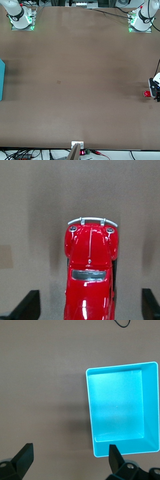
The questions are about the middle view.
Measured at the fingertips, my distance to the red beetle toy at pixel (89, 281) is 3cm.
